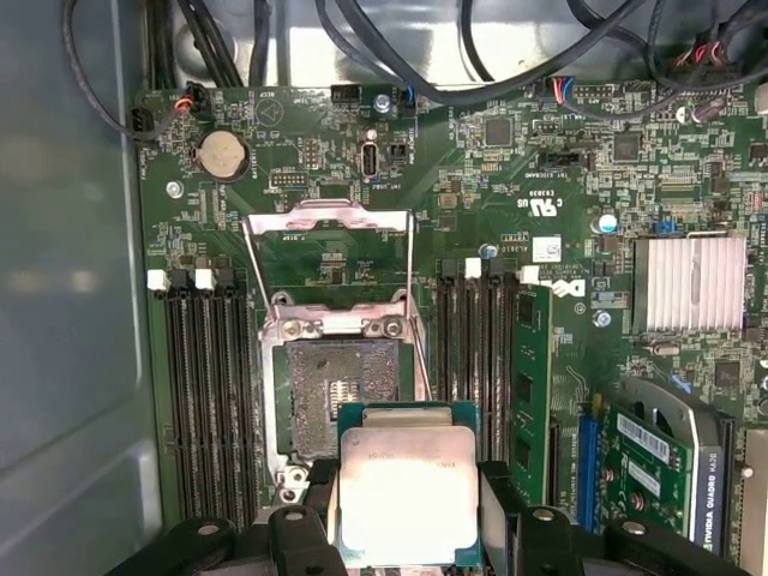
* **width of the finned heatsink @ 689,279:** 4.6 cm
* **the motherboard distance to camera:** 21.9 cm
